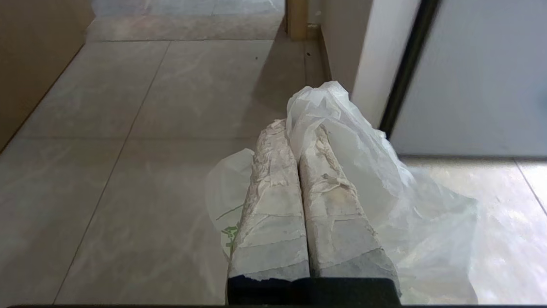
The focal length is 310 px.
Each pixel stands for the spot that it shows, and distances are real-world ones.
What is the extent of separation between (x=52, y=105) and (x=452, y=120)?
133.6 centimetres

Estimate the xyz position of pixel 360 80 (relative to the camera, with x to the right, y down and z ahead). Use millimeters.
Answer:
(217, -185, 787)

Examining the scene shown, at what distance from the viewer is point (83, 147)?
3.286 ft

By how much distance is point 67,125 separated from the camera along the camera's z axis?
1.07 meters

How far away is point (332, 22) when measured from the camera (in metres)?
1.06

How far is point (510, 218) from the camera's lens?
0.83 metres

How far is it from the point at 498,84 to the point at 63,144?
49.46 inches

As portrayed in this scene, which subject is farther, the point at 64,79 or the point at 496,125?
the point at 64,79

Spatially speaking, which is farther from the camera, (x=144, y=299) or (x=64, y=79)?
(x=64, y=79)

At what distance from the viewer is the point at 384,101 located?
838 millimetres

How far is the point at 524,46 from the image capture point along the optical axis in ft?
2.16

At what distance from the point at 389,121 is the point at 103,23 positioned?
147.0cm

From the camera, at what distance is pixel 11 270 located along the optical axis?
74.9 cm

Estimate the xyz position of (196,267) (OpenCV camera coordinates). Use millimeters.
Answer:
(-185, 272, 751)

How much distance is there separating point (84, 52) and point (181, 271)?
114.8 cm

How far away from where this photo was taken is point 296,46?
1366 mm

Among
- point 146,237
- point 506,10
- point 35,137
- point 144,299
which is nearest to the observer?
point 506,10

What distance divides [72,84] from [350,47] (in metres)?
1.07

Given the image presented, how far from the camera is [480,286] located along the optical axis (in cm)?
71.9

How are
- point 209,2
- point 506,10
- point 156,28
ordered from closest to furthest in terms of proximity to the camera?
point 506,10 → point 156,28 → point 209,2

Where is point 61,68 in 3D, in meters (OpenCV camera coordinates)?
(-0.879, -0.356, 1.266)

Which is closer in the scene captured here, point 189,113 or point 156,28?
point 189,113

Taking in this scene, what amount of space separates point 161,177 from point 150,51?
718 mm
